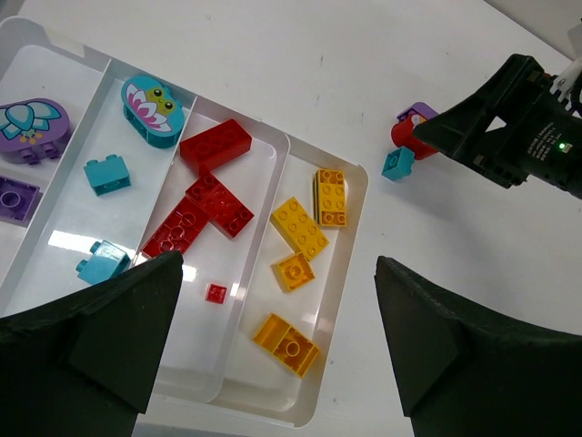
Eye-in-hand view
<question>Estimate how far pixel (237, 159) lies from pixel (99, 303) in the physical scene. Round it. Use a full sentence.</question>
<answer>From pixel (99, 303) to pixel (237, 159) it is 0.30 m.</answer>
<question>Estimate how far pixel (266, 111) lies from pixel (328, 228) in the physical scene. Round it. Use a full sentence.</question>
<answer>From pixel (328, 228) to pixel (266, 111) it is 0.15 m.</answer>
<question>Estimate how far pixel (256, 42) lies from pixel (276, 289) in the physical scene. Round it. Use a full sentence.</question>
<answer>From pixel (276, 289) to pixel (256, 42) it is 0.29 m.</answer>
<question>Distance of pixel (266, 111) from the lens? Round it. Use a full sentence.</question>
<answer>The z-distance from the camera to pixel (266, 111) is 0.41 m.</answer>
